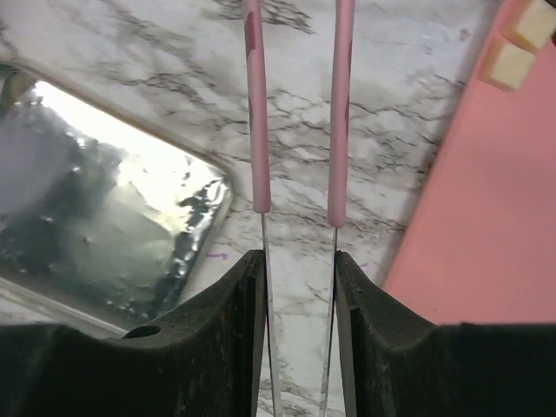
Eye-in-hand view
Operator: Is the pink tray @ (540,242) at a distance of less than 350 mm from the tips of the gripper fingers? (Y/N)
Robot: Y.
Operator: Is the silver tray @ (88,208) at a distance of less than 300 mm from the tips of the gripper fingers? (Y/N)
Robot: Y.
